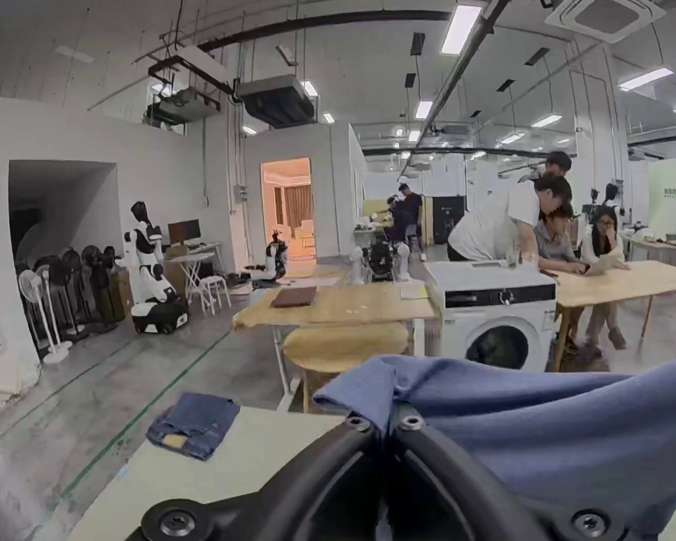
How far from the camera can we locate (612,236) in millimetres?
1591

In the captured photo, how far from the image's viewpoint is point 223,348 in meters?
2.715

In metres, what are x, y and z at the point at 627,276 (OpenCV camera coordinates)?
(1.952, 0.037, 1.322)

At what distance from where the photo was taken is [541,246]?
1.841 m

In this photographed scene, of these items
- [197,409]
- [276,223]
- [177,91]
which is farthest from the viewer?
[276,223]

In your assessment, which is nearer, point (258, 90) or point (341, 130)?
point (258, 90)

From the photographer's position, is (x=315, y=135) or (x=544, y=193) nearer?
(x=544, y=193)

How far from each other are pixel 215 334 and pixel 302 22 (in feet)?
12.658

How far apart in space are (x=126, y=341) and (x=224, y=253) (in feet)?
10.004

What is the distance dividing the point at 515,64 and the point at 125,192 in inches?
360.04

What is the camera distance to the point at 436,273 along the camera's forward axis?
147.8 centimetres

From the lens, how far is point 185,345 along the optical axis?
2811 millimetres

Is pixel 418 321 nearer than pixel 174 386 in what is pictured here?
Yes

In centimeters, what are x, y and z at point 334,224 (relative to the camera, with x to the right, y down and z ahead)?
(-8.5, -96.1, 614.9)

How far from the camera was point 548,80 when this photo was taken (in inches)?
191.58

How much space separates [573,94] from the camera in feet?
14.281

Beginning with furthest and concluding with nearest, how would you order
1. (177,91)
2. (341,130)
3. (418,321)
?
(341,130) → (177,91) → (418,321)

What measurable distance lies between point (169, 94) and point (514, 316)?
5.822 meters

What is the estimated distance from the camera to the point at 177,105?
420.7cm

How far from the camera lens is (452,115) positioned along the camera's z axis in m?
7.283

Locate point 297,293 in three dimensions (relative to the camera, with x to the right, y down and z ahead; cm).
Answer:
(-23.8, 13.5, 169.6)

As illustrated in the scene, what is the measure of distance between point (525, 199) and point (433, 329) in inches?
37.71

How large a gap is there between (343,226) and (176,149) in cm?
378.8
